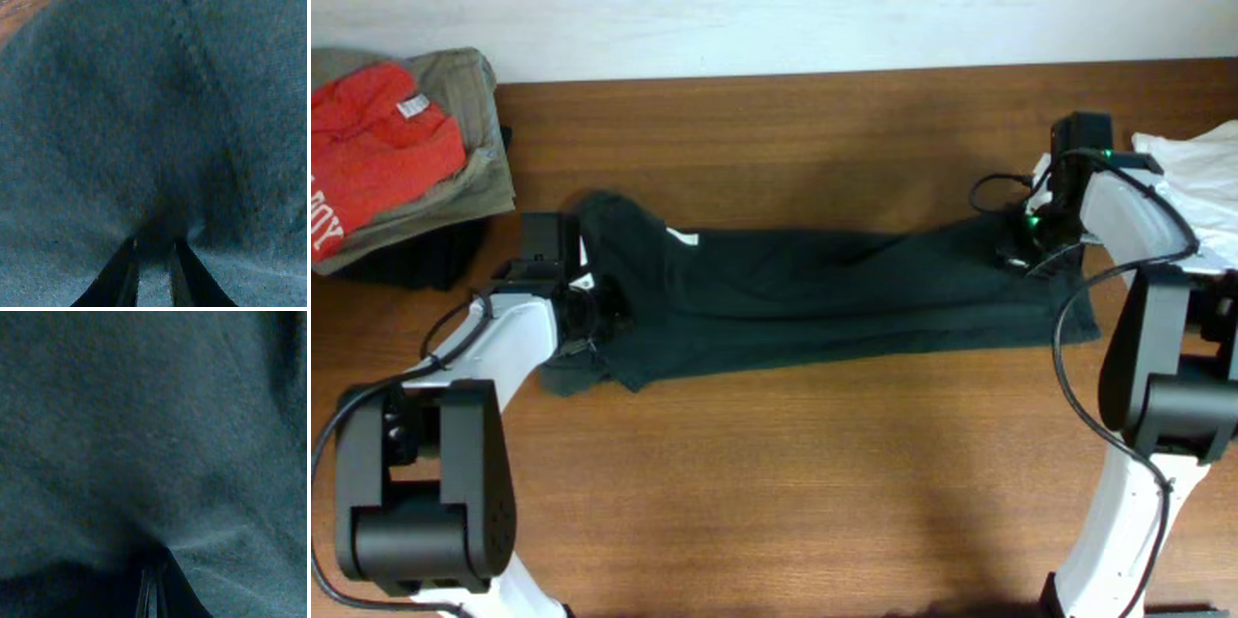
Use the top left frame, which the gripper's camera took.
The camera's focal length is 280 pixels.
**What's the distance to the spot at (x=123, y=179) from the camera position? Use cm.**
8.4

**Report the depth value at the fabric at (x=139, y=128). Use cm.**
7.9

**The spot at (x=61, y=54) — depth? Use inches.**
3.0

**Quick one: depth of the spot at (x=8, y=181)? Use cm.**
9.1

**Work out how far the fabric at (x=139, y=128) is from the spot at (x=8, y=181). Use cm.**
4.8

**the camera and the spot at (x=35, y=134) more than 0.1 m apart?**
no

